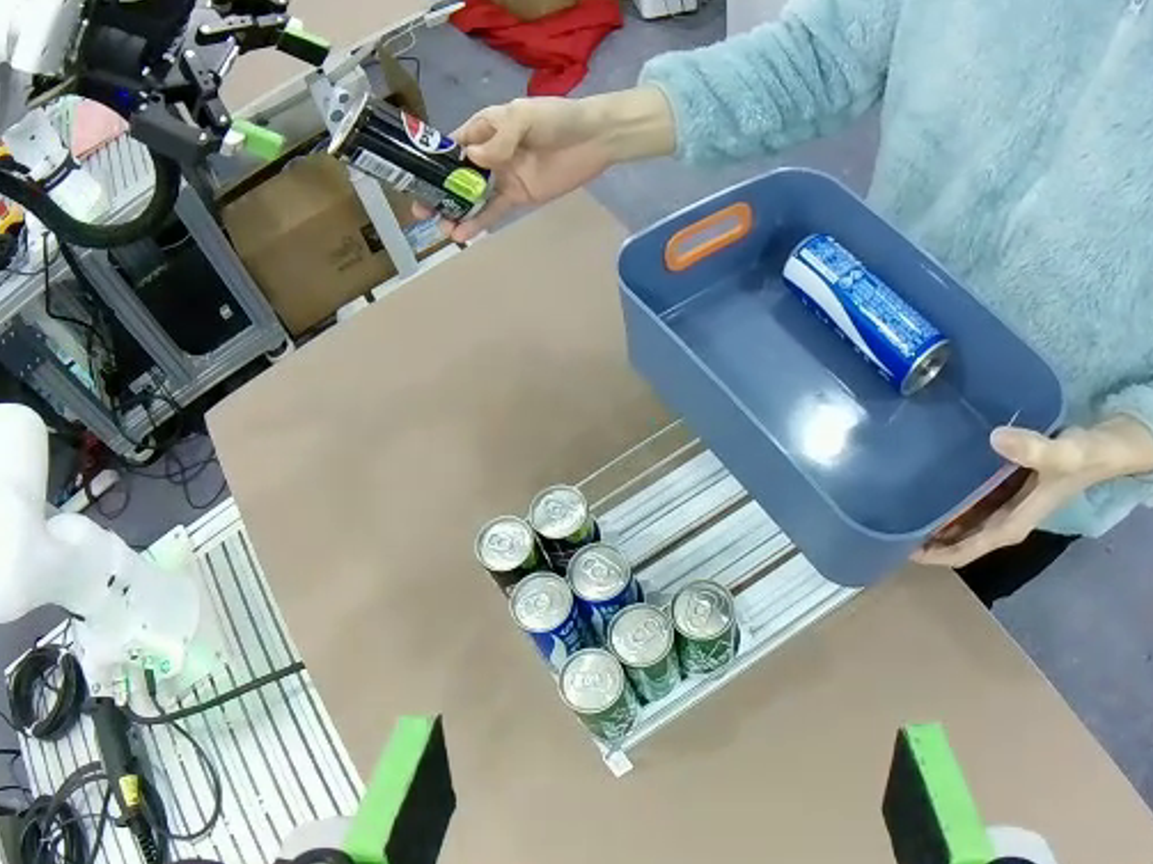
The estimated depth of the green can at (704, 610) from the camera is 64.5 cm.
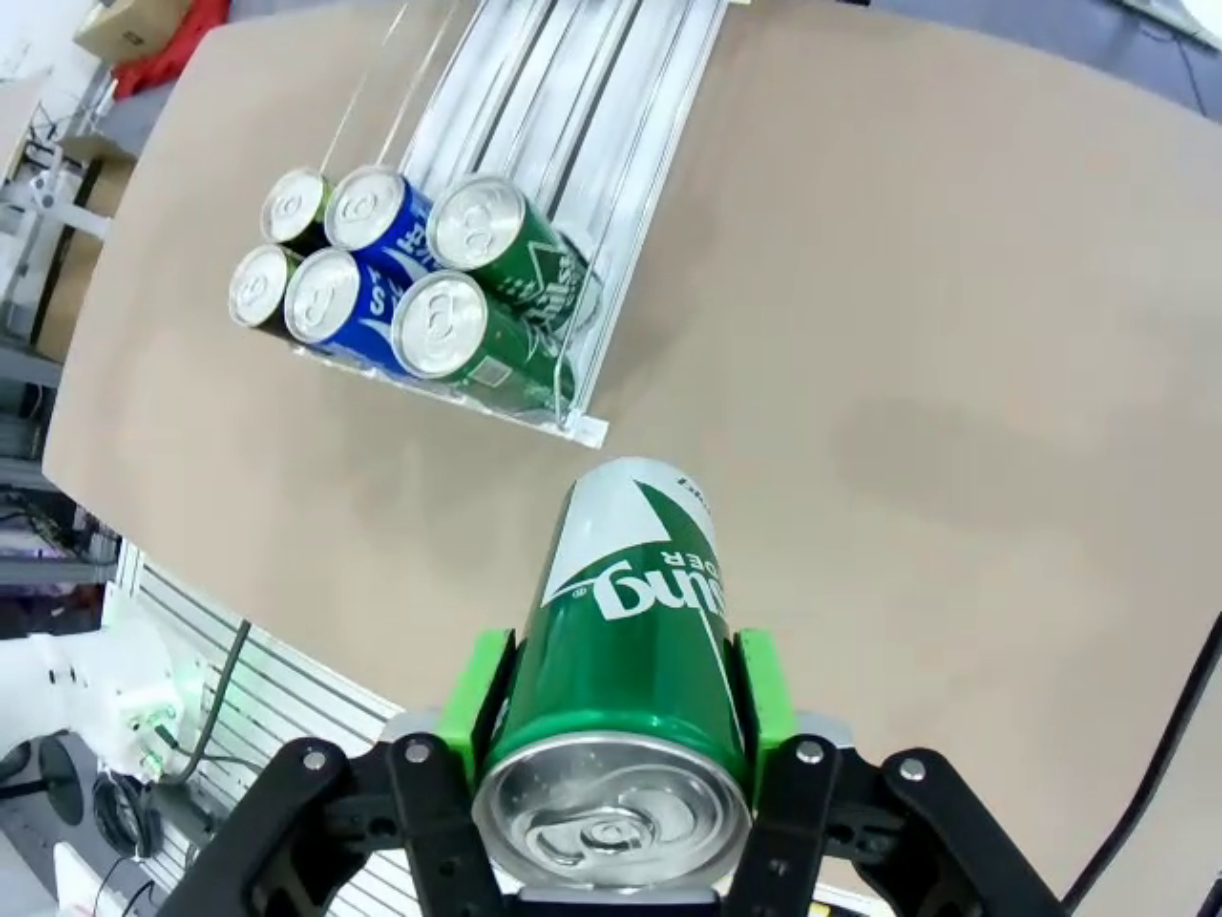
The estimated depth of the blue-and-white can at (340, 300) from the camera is 32.7 cm.
